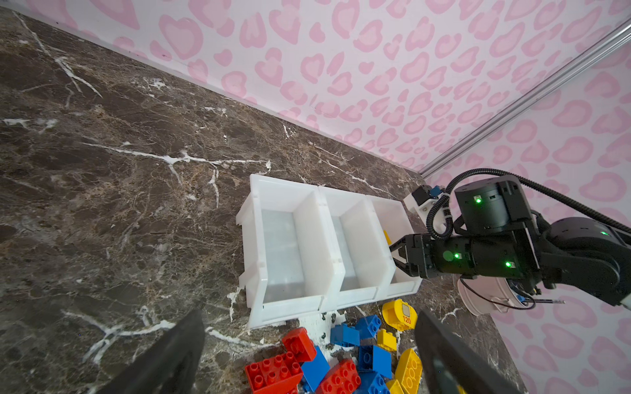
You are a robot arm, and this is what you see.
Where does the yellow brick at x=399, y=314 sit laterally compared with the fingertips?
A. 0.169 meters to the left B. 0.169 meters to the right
B.

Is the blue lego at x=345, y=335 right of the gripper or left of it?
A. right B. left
A.

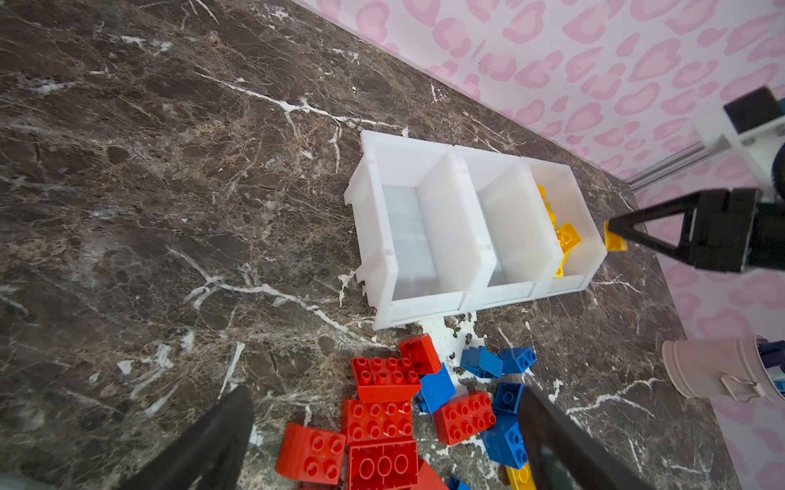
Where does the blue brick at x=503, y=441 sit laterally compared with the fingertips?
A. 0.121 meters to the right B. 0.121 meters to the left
A.

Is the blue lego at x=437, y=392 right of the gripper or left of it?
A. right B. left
A.

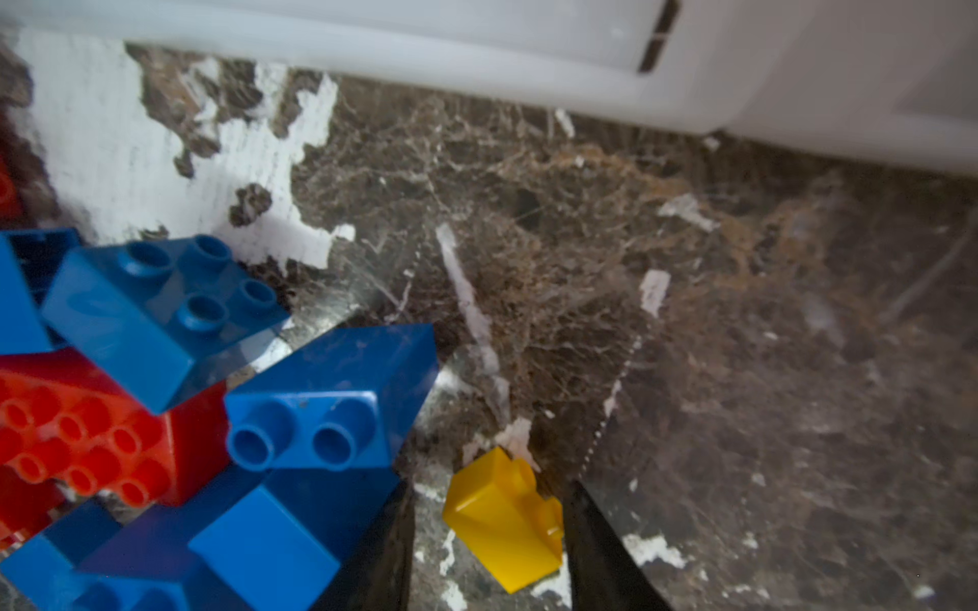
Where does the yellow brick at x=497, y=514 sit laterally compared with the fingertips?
0.003 meters to the right

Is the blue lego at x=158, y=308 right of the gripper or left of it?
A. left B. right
A.

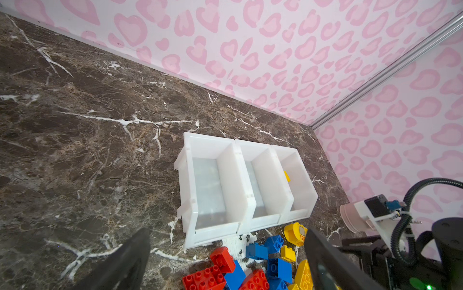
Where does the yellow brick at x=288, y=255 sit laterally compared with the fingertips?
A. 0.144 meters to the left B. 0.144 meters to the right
B.

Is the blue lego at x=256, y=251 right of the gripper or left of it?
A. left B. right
B.

